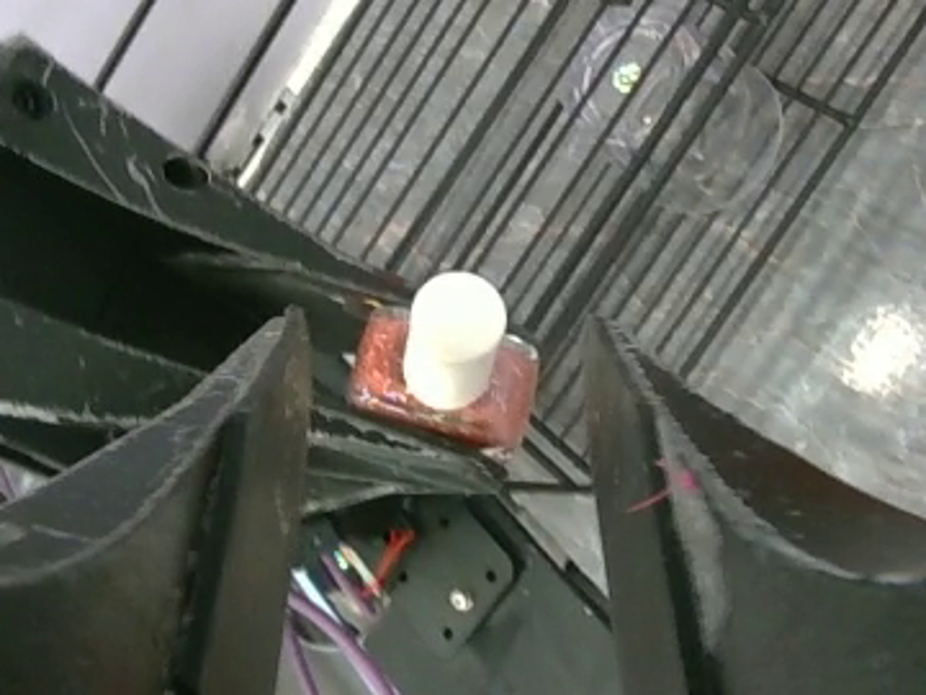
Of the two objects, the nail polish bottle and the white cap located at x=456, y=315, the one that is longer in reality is the nail polish bottle.
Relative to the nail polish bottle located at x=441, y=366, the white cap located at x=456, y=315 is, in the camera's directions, 0.3 centimetres right, 0.9 centimetres up and 0.3 centimetres back.
